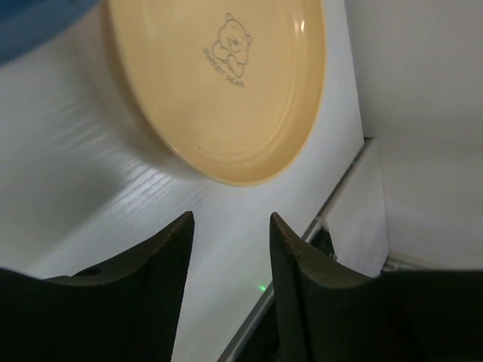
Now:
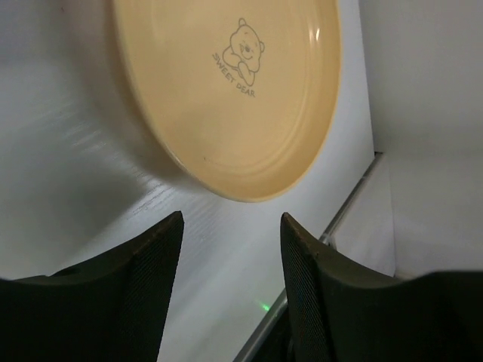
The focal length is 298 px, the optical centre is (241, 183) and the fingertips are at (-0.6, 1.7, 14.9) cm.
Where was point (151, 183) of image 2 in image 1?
[149, 171]
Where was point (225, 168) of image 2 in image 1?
[219, 156]
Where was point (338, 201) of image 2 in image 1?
[328, 187]
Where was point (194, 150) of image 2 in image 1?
[189, 140]
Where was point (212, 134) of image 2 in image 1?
[205, 124]
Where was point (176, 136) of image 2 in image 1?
[172, 127]
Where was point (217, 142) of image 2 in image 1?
[211, 132]
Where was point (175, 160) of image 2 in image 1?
[174, 151]
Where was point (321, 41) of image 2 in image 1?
[306, 32]
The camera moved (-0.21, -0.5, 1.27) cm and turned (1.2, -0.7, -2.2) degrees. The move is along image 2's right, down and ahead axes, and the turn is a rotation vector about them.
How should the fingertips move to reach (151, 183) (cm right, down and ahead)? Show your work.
In image 1: (149, 171)
Lens distortion: small
Corrected for the turn = (149, 171) rotated by (-1.2, 0.7, 2.2) degrees = (153, 174)
Parallax in y = 174 − 183 = -9 px, too small to triangulate
Depth by eye ≈ 16.4 cm
Right of the camera = (x − centre x) × depth / focal length = (151 − 241) × 16.4 / 298 = -5.0 cm
Down from the camera = (y − centre y) × depth / focal length = (183 − 183) × 16.4 / 298 = 0.0 cm
Offset = (right, down, depth) − fingertips = (-5.0, 0.0, 16.4) − (-0.6, 1.7, 14.9) = (-4.4, -1.7, 1.5) cm
Between the fingers? no
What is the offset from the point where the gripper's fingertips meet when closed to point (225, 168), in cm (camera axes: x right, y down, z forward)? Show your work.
In image 1: (219, 156)
Lens distortion: small
Corrected for the turn = (219, 156) rotated by (-1.2, 0.7, 2.2) degrees = (224, 162)
Parallax in y = 162 − 168 = -6 px, too small to triangulate
Depth by eye ≈ 19.4 cm
Right of the camera = (x − centre x) × depth / focal length = (225 − 241) × 19.4 / 298 = -1.0 cm
Down from the camera = (y − centre y) × depth / focal length = (168 − 183) × 19.4 / 298 = -1.0 cm
Offset = (right, down, depth) − fingertips = (-1.0, -1.0, 19.4) − (-0.6, 1.7, 14.9) = (-0.4, -2.7, 4.5) cm
Between the fingers? no
